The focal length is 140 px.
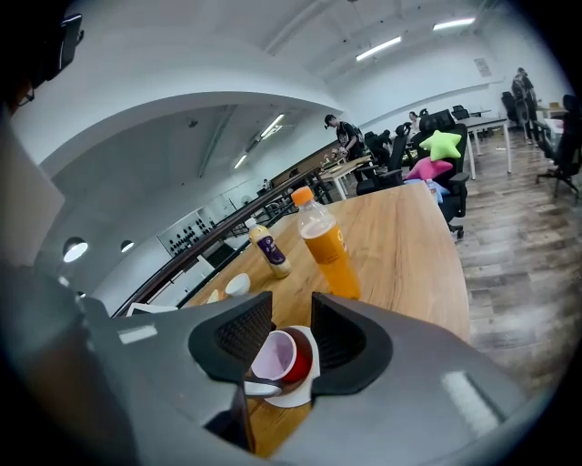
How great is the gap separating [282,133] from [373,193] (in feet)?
21.151

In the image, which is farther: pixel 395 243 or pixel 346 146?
pixel 346 146

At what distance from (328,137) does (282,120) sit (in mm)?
2003

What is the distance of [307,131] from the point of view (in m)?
5.088

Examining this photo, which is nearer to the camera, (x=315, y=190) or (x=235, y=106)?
(x=315, y=190)

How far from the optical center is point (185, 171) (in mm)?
4928

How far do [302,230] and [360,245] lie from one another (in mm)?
274

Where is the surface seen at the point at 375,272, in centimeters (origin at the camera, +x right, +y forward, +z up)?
(20.3, 28.5, -10.1)

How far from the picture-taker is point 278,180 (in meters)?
6.361

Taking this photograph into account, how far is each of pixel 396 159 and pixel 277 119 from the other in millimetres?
4299

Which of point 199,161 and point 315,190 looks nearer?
point 315,190

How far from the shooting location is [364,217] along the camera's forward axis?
0.514 m

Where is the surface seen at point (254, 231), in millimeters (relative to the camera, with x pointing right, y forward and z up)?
(-103, 403, -6)

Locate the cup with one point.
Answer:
(277,357)

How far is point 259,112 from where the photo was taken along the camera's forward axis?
3.769 metres

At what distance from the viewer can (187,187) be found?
5.636 meters

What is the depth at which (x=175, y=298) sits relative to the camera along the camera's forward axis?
14.722ft

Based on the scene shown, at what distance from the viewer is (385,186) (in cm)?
140.3
